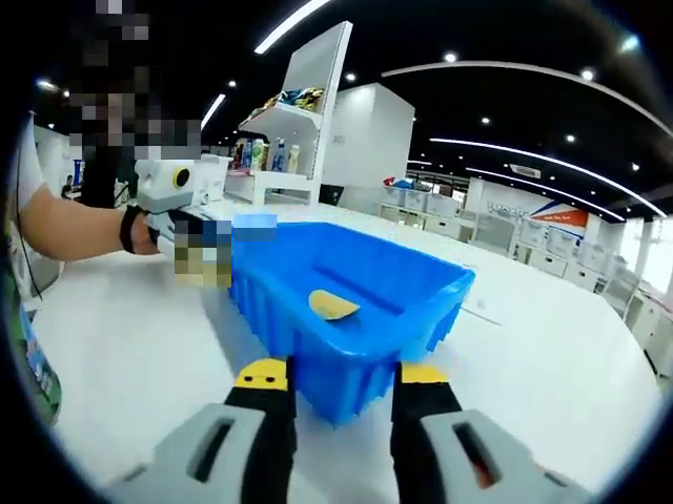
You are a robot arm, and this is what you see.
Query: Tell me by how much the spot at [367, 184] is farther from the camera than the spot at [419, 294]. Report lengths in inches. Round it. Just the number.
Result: 103
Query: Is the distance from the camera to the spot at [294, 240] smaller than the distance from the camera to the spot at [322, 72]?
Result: yes
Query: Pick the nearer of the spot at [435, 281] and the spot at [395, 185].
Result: spot at [435, 281]
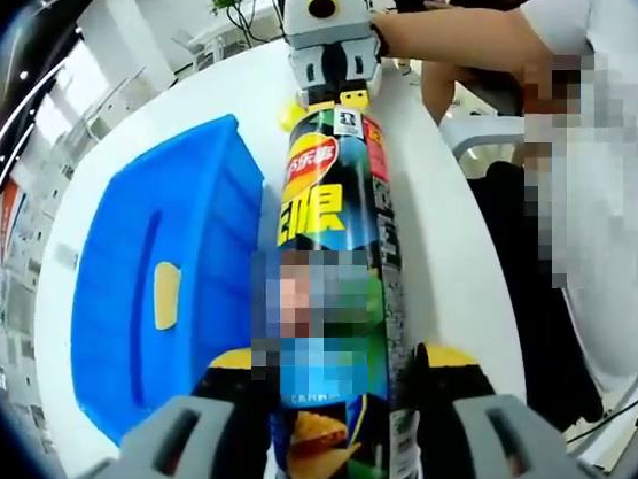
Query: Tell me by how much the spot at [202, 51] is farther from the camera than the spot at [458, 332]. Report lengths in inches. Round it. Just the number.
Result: 52
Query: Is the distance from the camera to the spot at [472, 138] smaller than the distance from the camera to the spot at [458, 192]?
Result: no
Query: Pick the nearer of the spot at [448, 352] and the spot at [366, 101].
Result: spot at [448, 352]
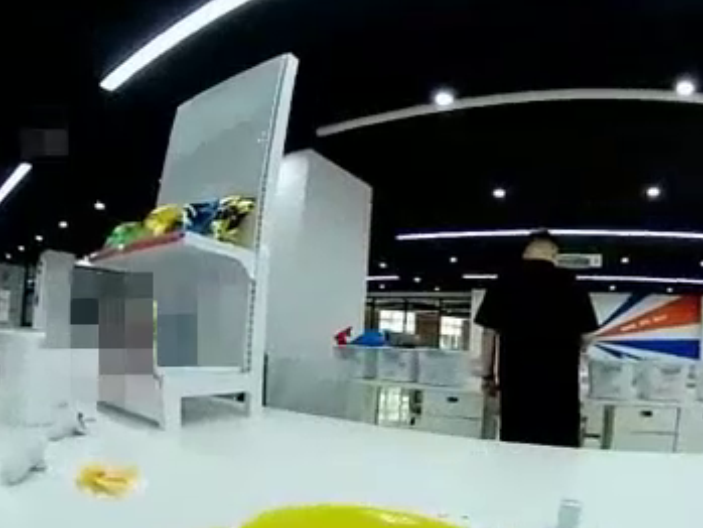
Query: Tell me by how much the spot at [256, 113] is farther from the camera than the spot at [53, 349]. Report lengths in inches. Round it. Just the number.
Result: 25
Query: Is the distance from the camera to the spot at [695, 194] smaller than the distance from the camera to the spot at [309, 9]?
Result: no
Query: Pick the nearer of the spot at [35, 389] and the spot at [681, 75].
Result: spot at [35, 389]
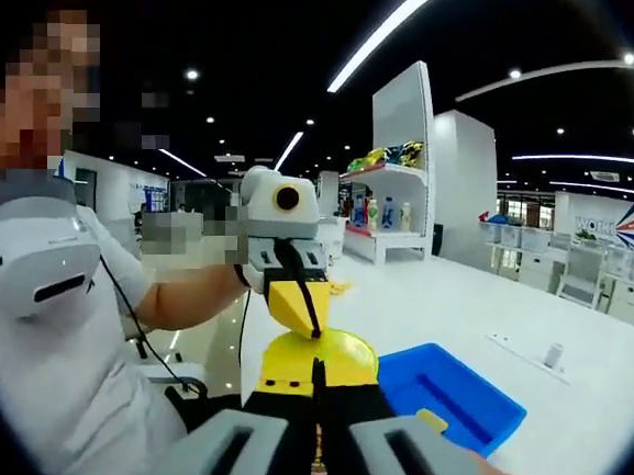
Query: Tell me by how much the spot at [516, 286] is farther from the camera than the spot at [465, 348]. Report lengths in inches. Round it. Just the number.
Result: 13
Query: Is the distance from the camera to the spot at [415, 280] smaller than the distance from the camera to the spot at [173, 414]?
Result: no
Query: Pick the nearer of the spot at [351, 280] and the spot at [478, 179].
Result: spot at [351, 280]
